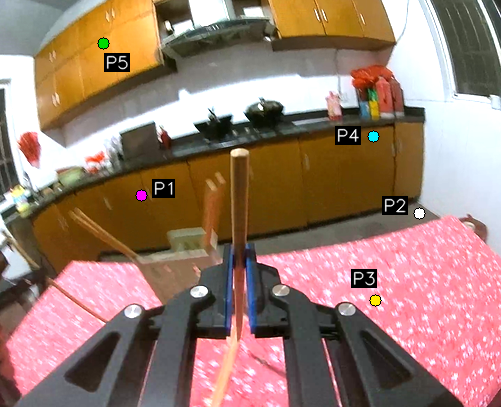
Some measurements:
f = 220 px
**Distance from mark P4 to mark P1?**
176.9 cm

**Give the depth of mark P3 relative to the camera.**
29.5 cm

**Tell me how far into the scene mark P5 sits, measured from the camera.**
110.3 cm

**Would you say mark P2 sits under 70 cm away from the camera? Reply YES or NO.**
NO

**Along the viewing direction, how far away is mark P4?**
132.1 cm

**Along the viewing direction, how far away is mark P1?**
145.1 cm

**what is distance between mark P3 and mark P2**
169.6 cm

